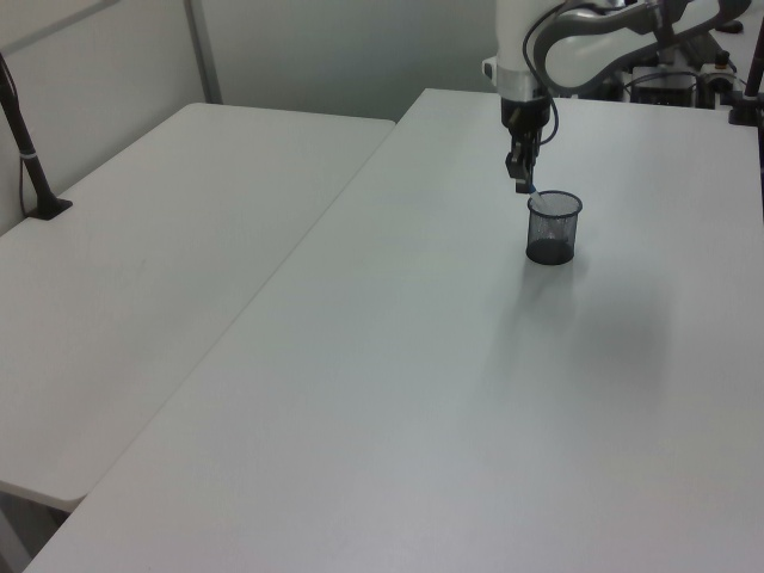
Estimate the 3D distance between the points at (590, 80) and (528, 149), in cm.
22.3
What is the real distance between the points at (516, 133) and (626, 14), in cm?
27.1
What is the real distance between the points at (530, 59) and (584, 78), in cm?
12.9
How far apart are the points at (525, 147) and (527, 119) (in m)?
0.047
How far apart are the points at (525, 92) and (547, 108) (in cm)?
5.9
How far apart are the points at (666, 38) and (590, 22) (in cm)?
9.3
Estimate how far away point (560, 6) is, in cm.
98.7
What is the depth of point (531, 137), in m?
1.150
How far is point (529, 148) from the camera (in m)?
1.144
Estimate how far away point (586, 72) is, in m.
0.917
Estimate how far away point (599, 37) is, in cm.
89.3
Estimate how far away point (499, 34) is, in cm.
102.8
